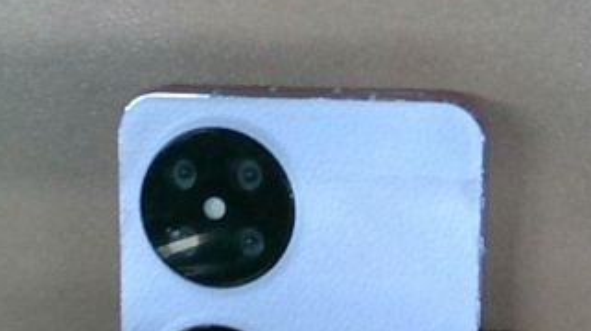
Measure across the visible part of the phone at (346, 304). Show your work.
True size: about 7.1 cm
Edge pixels: (123, 298), (480, 308)
Size in pixels = sqrt((480 - 123)^2 + (308 - 298)^2) = 357 px
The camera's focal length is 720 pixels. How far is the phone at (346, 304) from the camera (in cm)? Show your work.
Distance = focal length * true size / size in pixels = 720 * 7.1 / 357 = 14.3 cm
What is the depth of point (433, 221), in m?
0.133
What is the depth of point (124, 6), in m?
0.159
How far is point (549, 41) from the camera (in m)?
0.144
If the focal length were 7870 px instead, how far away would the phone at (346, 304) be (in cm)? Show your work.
Distance = focal length * true size / size in pixels = 7870 * 7.1 / 357 = 156.5 cm
